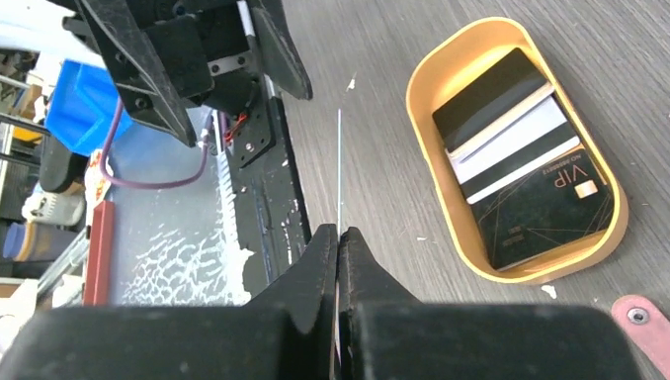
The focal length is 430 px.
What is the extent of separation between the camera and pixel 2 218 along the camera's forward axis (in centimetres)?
342.8

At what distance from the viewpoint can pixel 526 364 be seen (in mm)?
31

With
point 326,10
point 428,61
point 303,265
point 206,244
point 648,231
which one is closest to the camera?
point 303,265

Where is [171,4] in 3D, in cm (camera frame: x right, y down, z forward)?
(-10.5, -12.0, 27.5)

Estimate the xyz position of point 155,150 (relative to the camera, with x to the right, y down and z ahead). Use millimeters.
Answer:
(-311, -68, 747)

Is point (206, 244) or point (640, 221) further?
point (206, 244)

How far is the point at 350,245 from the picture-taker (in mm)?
118

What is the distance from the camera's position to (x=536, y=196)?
28.2 cm

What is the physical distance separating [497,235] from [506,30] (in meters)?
0.148

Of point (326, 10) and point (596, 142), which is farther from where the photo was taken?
point (326, 10)

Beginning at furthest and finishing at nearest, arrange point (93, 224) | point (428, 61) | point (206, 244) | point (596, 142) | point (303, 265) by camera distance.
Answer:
point (93, 224), point (206, 244), point (428, 61), point (596, 142), point (303, 265)

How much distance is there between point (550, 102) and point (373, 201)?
17.2cm

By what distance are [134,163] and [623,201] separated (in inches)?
30.52

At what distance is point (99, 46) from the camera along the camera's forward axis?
24.9 cm

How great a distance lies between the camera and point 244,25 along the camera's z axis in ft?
0.985

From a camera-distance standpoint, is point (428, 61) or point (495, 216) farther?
point (428, 61)

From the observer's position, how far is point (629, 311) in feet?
0.753

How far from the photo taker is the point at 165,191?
2.244 ft

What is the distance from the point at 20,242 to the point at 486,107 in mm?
3749

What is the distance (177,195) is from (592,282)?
0.561 m

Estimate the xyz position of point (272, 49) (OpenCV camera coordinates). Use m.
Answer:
(-0.040, -0.089, 0.271)

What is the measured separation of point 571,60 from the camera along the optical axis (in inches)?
11.87

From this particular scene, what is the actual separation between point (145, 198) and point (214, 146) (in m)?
0.203
